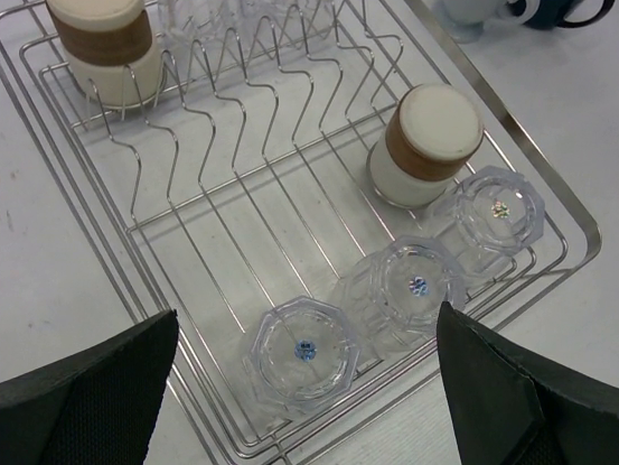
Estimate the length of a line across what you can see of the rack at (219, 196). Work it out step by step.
Physical span ≈ 34.6 cm
Edges: (96, 256), (460, 51)
Span in pixels = √((460 − 96)² + (256 − 51)²) = 418 px
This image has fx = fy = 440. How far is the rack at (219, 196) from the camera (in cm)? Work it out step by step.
Depth = focal length × physical span ÷ span in pixels = 440 × 34.6 ÷ 418 = 36.4 cm
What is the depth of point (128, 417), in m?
0.11
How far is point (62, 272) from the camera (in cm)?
35.3
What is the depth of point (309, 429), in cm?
35.0
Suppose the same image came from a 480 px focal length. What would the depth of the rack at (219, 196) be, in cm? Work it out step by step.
Depth = focal length × physical span ÷ span in pixels = 480 × 34.6 ÷ 418 = 39.7 cm
